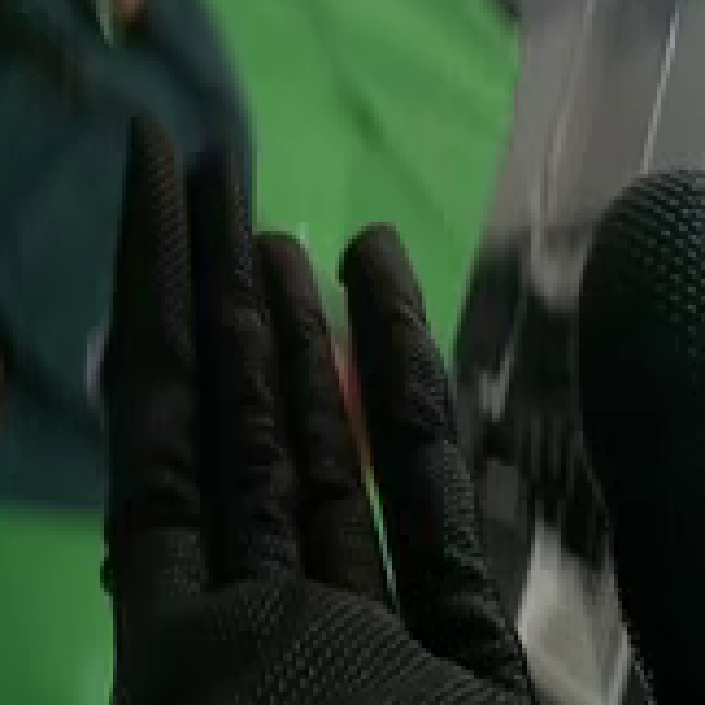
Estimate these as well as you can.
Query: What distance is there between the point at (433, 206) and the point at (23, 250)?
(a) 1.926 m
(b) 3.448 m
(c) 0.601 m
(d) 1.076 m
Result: (d) 1.076 m
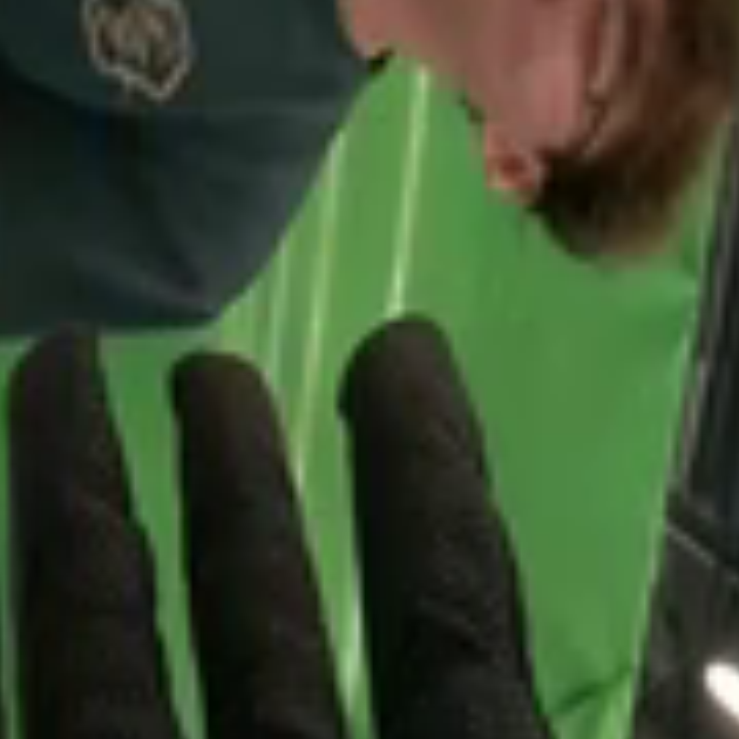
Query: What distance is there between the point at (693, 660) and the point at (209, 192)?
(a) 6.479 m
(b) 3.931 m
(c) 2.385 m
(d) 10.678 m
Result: (c) 2.385 m
